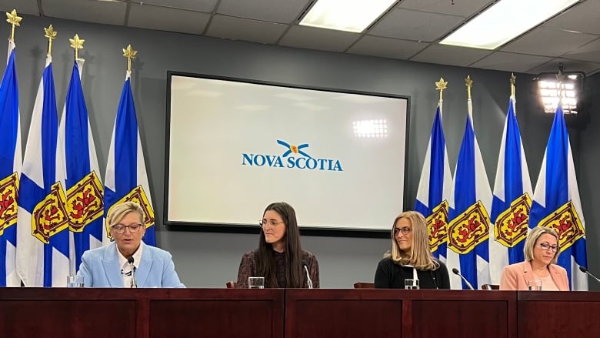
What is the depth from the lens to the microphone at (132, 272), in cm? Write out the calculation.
Edge pixels: (130, 256), (134, 288)
True size across the view ≈ 15.0 cm
Size in the image = √((134 − 130)² + (288 − 256)²) = 32 px
Focal length ≈ 720 px
Depth = focal length × true size ÷ size in the image = 720 × 15.0 ÷ 32 = 337.5 cm
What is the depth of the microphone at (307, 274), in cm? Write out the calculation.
Edge pixels: (305, 264), (310, 288)
True size across the view ≈ 13.1 cm
Size in the image = √((310 − 305)² + (288 − 264)²) = 25 px
Depth = focal length × true size ÷ size in the image = 720 × 13.1 ÷ 25 = 377.3 cm
